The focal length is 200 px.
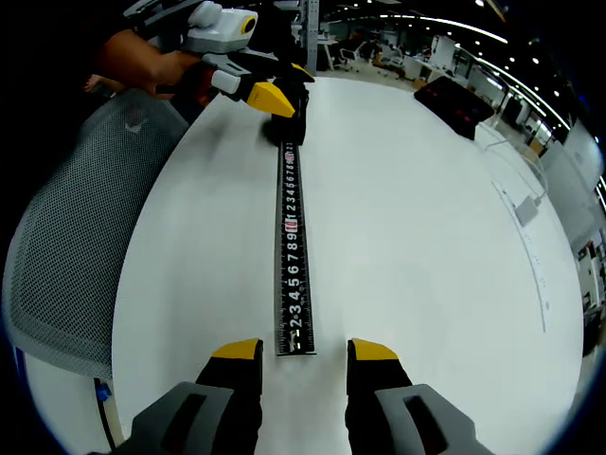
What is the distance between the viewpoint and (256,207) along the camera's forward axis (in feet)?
0.62

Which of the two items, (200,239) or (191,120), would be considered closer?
(200,239)

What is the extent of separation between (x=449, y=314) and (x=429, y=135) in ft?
0.97

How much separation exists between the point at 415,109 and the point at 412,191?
0.30m

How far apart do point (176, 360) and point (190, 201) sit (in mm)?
163

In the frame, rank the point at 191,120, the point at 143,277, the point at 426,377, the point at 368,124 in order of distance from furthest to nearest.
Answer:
1. the point at 191,120
2. the point at 368,124
3. the point at 143,277
4. the point at 426,377

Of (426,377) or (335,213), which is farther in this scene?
(335,213)

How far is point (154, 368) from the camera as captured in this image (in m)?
0.11

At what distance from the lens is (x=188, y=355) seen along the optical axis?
121mm

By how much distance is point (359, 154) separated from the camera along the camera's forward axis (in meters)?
0.22

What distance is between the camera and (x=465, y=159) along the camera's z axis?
9.50 inches

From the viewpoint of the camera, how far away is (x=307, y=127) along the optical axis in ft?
0.86

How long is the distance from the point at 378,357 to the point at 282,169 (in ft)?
0.61

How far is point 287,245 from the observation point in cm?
15.6

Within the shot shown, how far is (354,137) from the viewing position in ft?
0.80

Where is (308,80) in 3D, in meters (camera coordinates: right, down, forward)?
(0.004, -0.223, 0.213)

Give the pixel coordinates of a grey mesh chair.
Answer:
[67,237]

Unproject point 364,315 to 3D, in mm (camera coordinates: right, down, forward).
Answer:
(44, 56, 140)
